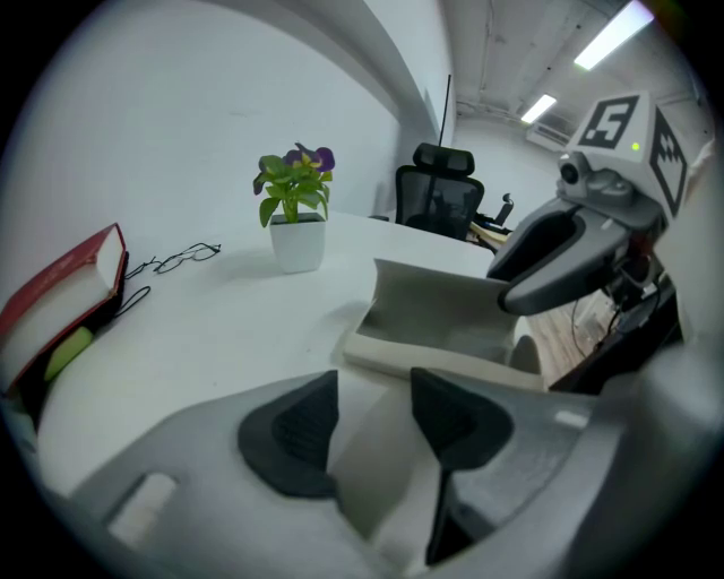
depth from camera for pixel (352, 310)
Roughly 0.168 m.
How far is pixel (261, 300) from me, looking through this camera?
Roughly 0.164 m.
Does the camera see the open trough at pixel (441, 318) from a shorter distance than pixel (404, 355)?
No.
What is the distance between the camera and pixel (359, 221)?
Roughly 0.470 m.
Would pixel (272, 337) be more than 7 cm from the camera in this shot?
Yes.
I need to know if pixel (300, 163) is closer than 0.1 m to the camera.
No.
